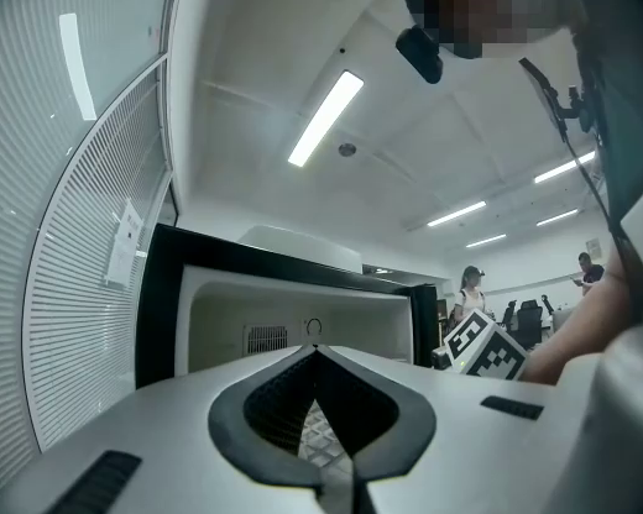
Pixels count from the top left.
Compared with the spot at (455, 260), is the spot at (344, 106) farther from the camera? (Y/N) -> N
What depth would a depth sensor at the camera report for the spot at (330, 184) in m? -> roughly 3.46 m
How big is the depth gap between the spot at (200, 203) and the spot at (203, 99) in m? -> roughly 0.96 m
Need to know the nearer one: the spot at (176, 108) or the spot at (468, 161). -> the spot at (176, 108)
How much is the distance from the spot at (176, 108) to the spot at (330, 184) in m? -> roughly 2.82 m
